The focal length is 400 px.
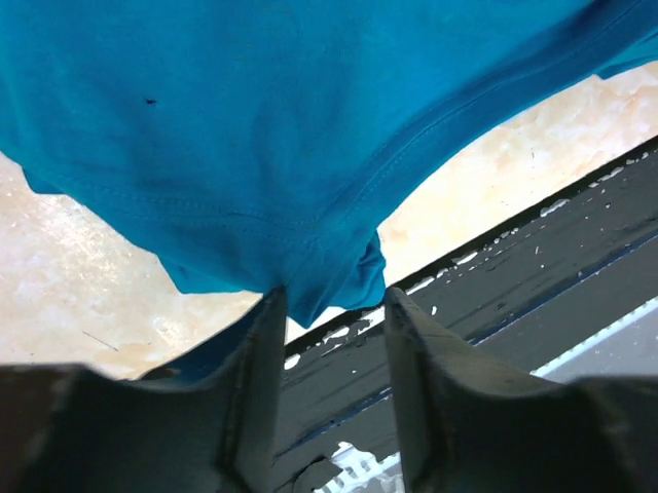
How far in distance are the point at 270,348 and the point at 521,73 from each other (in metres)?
0.16

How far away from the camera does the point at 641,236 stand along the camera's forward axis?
0.28m

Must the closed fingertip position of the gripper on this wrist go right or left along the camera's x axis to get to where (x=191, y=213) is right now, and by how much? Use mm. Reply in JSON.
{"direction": "left", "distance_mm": 49}

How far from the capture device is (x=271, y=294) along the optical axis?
0.14m

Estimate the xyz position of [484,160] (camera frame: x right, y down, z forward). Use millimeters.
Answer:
(86, -50, 230)

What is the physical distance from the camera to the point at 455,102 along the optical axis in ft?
0.55

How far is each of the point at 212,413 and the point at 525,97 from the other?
18.0 cm

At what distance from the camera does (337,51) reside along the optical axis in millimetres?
147

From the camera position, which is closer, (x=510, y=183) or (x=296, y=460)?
(x=510, y=183)

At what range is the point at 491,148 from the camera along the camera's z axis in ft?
0.75

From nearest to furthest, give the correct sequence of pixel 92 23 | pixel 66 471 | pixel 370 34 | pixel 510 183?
pixel 66 471 → pixel 92 23 → pixel 370 34 → pixel 510 183

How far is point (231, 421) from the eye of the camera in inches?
2.78

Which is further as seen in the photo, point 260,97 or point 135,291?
point 135,291

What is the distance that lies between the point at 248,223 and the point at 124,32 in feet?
0.23

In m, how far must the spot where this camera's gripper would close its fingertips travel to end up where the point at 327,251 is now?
0.02

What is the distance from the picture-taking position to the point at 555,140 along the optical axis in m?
0.24

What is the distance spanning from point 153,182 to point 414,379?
10.4 cm

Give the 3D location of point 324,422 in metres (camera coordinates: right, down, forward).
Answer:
(-0.007, 0.116, 0.264)

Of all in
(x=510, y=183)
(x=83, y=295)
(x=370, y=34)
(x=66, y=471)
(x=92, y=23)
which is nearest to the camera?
(x=66, y=471)

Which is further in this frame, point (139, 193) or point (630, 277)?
point (630, 277)

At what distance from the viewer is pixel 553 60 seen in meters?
0.17

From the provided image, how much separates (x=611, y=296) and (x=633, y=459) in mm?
314

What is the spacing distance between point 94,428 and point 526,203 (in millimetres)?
257

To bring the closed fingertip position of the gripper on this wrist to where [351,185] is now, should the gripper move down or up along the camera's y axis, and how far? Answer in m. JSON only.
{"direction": "up", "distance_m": 0.043}

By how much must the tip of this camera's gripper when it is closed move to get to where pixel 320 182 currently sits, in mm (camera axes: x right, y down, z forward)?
(-6, -44, 5)

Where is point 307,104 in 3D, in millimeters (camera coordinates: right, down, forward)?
(-10, -53, 149)

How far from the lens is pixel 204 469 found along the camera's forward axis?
64mm
